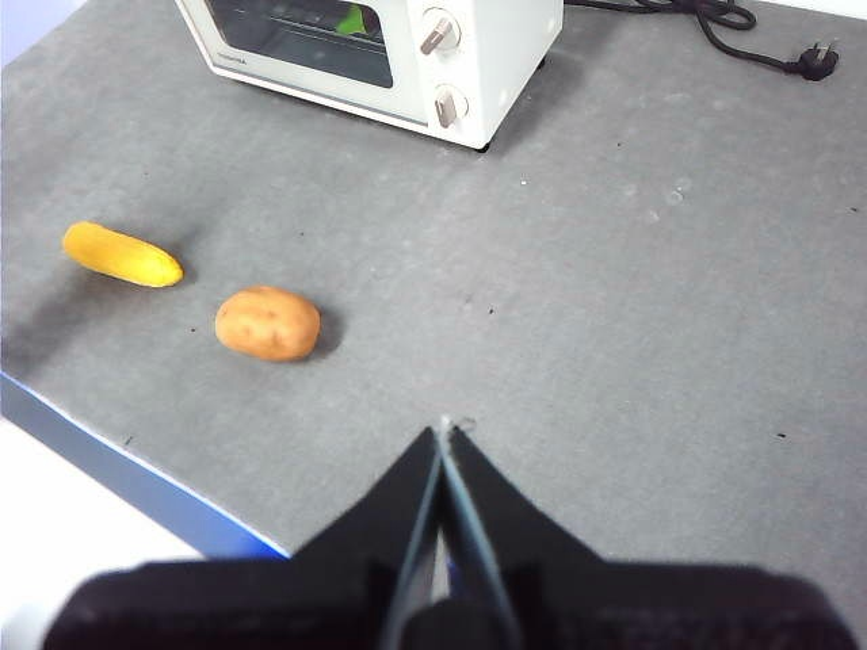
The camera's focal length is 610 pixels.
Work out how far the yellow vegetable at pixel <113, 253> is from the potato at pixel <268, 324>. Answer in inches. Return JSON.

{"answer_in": 7.8}

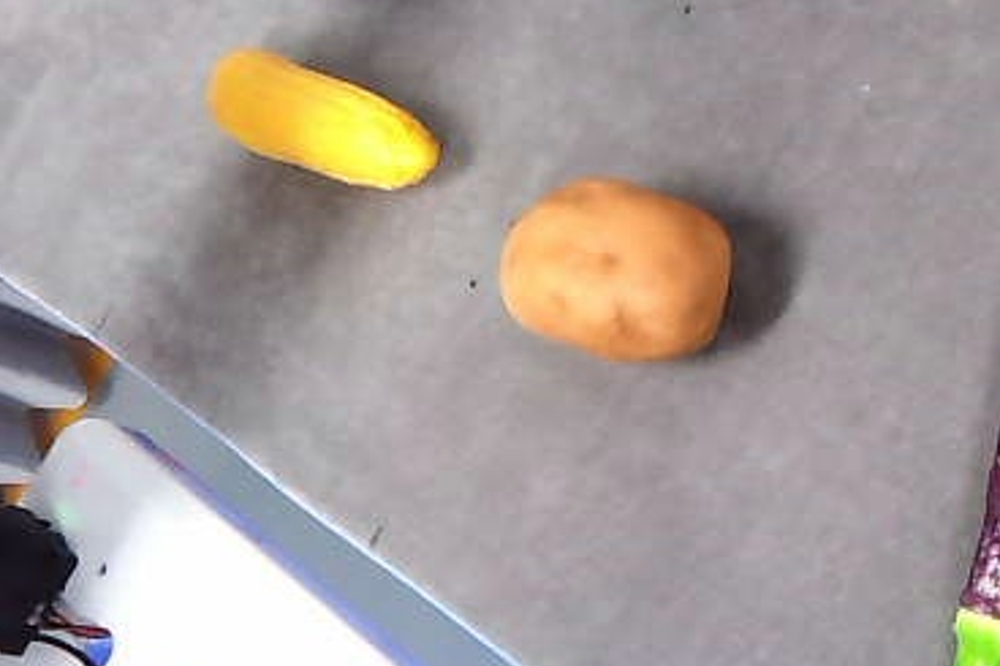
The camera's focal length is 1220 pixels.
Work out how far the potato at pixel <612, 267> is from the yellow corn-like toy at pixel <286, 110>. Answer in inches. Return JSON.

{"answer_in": 8.2}

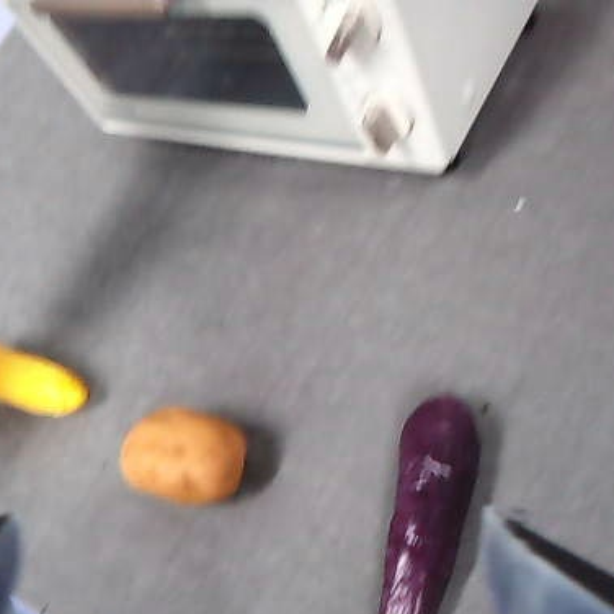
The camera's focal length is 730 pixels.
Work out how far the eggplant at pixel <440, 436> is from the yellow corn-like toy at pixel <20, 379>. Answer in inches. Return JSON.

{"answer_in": 13.2}

